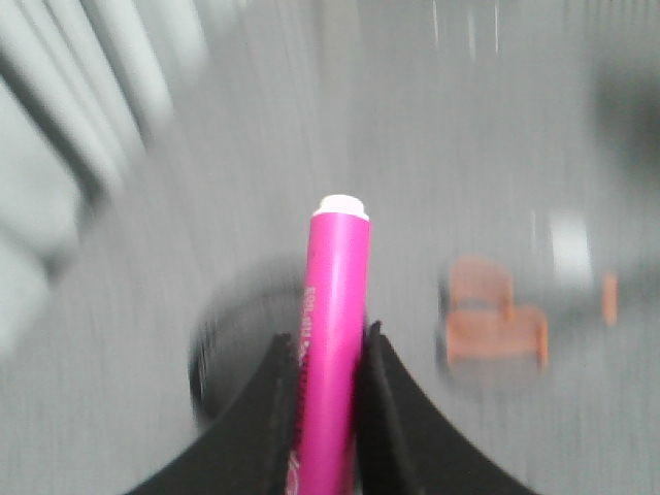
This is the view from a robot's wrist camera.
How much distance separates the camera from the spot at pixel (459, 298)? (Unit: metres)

0.359 metres

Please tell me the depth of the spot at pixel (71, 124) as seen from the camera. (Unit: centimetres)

47.9 centimetres

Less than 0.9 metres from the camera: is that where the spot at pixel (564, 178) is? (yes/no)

yes

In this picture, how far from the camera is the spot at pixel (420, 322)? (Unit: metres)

0.352 metres

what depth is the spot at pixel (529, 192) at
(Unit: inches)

16.9 inches

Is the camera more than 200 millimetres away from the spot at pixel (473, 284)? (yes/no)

yes

